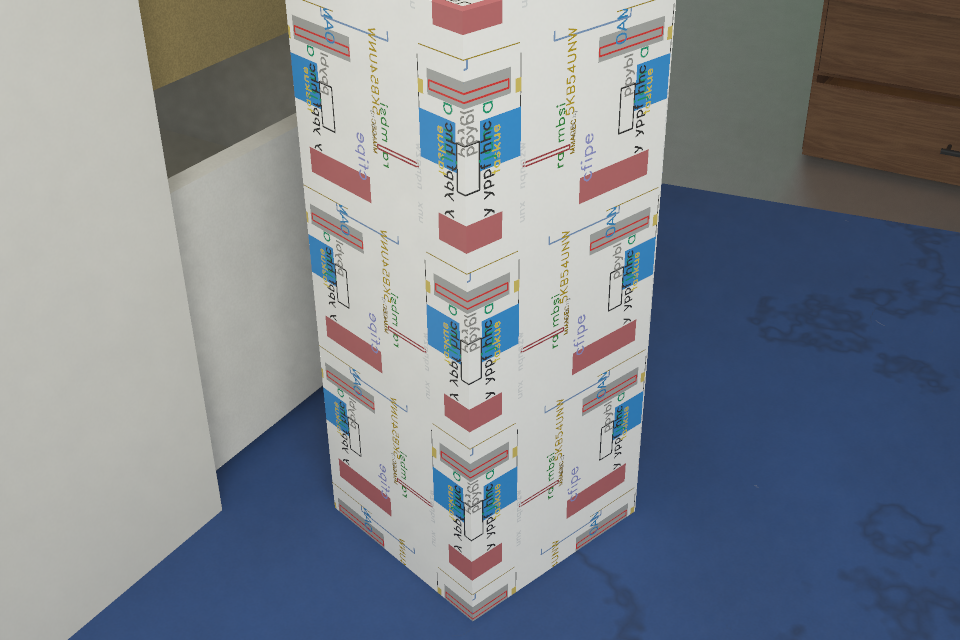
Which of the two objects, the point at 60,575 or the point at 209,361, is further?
the point at 209,361

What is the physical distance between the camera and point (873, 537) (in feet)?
1.244

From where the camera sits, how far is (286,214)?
39.7 cm

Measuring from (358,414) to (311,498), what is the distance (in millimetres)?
57

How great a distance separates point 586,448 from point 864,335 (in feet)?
0.595

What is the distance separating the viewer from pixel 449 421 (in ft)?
1.040

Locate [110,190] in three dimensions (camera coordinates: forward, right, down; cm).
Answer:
(31.2, -9.8, -3.4)

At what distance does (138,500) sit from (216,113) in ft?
1.028

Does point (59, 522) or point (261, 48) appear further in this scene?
point (261, 48)

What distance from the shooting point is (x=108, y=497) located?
34.4cm

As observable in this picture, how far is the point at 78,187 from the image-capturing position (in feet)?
0.991

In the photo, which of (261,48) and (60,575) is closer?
(60,575)

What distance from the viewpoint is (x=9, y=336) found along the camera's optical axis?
296 millimetres

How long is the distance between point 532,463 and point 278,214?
0.412 feet

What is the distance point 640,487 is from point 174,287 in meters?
0.169

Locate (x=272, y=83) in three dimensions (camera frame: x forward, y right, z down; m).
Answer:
(0.589, -0.104, -0.119)

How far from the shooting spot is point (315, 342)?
43.2cm

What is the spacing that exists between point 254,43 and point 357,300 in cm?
9.1

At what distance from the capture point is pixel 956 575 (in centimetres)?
36.4

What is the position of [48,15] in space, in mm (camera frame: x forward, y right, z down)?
(280, -103, -73)

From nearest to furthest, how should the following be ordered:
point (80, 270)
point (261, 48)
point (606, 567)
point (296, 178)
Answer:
point (80, 270) < point (606, 567) < point (296, 178) < point (261, 48)

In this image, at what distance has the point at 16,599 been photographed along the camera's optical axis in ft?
1.061

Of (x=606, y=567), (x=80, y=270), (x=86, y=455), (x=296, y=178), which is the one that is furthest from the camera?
(x=296, y=178)
